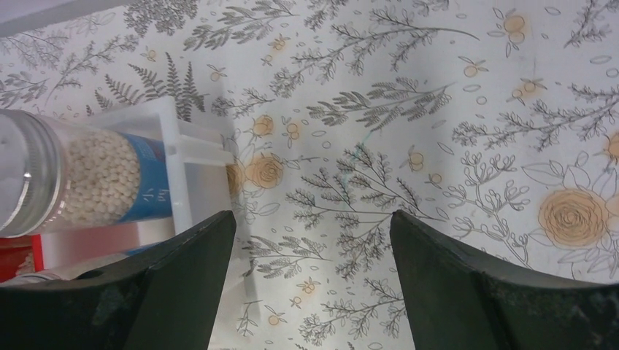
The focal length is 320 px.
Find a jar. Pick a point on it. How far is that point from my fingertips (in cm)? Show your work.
Where the fingertips would meet: pixel (310, 217), depth ≈ 14.9 cm
Jar: pixel (85, 173), depth ≈ 15.5 cm
Forward = object depth − fingertip depth = 15.5 − 14.9 = 0.6 cm
Right of the fingertips ≈ -11.2 cm
Down from the fingertips ≈ -2.1 cm
Total distance = √(forward² + right² + down²) = √(0.6² + (-11.2)² + (-2.1)²) = 11.4 cm
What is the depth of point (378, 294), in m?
0.241
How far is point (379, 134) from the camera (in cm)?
24.3
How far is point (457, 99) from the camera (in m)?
0.230
